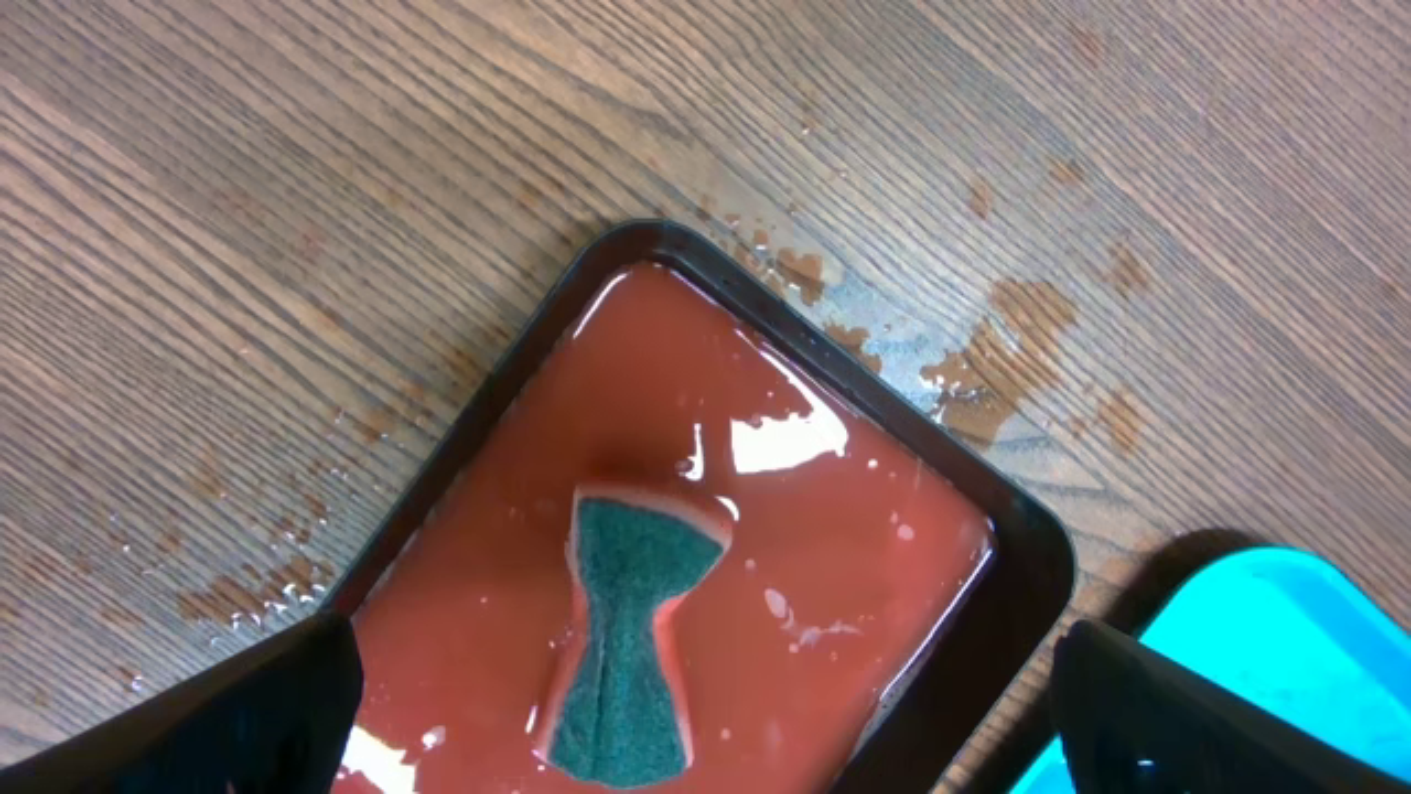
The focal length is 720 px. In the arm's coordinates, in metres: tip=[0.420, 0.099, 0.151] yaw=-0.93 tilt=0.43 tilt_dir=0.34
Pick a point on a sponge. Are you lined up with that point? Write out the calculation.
Sponge: pixel (649, 541)
Spot straight below the gripper: (645, 474)
Offset right in the image ≈ 0.000 m
Offset up in the image ≈ -0.017 m
Image right, in the arm's axes = (cos(yaw), sin(yaw)) = (cos(-0.93), sin(-0.93)) = (0.598, -0.802)
Image up, in the arm's axes = (-sin(yaw), cos(yaw)) = (0.802, 0.598)
Move = offset right · image right + offset up · image up = 0.000 · (0.598, -0.802) + (-0.017) · (0.802, 0.598) = (-0.014, -0.010) m
Target = tip + move = (0.420, 0.099) + (-0.014, -0.010) = (0.406, 0.089) m
Distance to move = √((-0.014)² + (-0.010)²) = 0.017 m
Lined up (within 0.02 m)? 0.017 < 0.02, so yes
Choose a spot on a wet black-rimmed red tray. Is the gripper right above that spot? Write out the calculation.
Wet black-rimmed red tray: pixel (1002, 620)
Spot straight below the gripper: (645, 474)
Offset right in the image ≈ 0.125 m
Offset up in the image ≈ -0.050 m
Image right, in the arm's axes = (cos(yaw), sin(yaw)) = (cos(-0.93), sin(-0.93)) = (0.598, -0.802)
Image up, in the arm's axes = (-sin(yaw), cos(yaw)) = (0.802, 0.598)
Move = offset right · image right + offset up · image up = 0.125 · (0.598, -0.802) + (-0.050) · (0.802, 0.598) = (0.035, -0.130) m
Target = tip + move = (0.420, 0.099) + (0.035, -0.130) = (0.455, -0.031) m
Distance to move = √(0.035² + (-0.130)²) = 0.135 m
Lined up (within 0.02 m)? 0.135 ≥ 0.02, so no
